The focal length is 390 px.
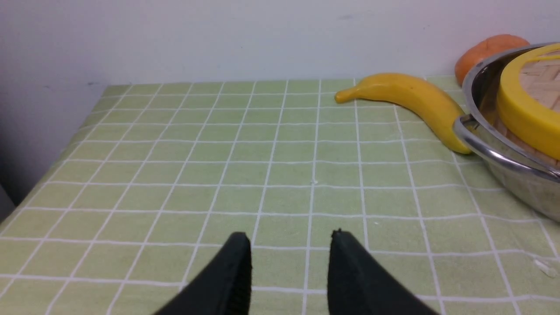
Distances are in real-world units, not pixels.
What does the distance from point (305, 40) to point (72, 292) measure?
1.318ft

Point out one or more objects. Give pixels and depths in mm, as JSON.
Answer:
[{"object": "pot", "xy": [502, 162], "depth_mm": 290}]

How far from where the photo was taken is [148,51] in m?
0.561

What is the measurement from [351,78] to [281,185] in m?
0.250

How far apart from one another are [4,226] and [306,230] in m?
0.271

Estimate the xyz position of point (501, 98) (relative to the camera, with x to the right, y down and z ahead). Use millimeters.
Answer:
(177, -52, 320)

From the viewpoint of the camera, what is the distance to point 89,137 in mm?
477

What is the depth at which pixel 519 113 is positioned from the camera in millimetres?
296

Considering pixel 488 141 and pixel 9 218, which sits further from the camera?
pixel 9 218

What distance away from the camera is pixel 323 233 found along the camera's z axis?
330 millimetres

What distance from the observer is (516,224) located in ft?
1.074

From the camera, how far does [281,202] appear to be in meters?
0.364

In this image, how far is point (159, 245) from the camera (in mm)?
330

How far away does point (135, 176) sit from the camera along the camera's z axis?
40.8 centimetres

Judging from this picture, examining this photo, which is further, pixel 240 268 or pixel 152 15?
pixel 152 15

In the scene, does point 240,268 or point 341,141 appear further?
point 341,141

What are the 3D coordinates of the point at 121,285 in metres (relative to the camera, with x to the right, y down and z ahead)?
(-0.121, 0.093, 0.300)

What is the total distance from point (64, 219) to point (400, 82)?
15.21 inches
